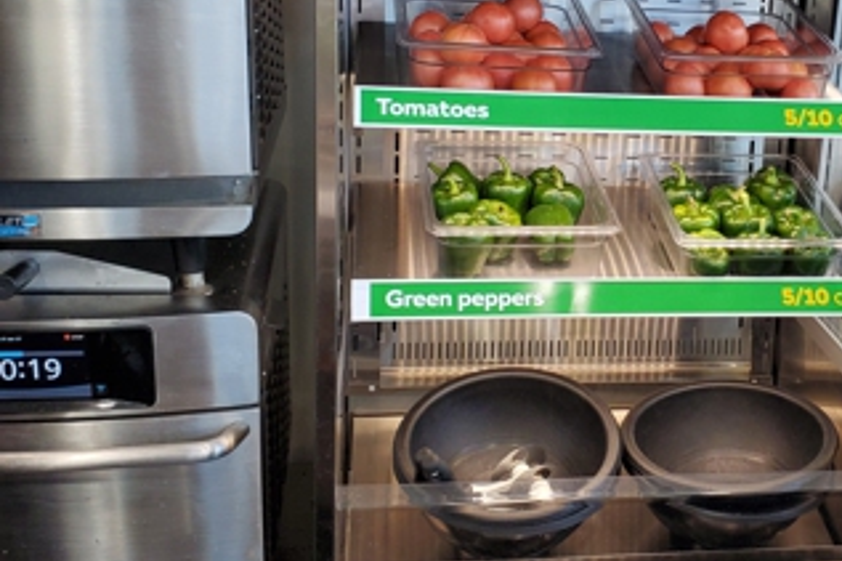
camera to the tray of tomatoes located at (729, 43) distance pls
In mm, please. Depth: 2417 millimetres.
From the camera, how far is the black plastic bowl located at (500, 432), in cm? Looks like 253.5 centimetres.
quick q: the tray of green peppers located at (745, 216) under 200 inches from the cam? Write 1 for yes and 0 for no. 1
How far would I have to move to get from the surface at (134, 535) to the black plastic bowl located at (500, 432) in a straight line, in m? Roughly 0.549 metres in a straight line.
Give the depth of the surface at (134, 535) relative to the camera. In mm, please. Depth: 2195 millimetres.
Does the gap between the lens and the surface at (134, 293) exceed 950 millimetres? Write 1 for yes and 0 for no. 1
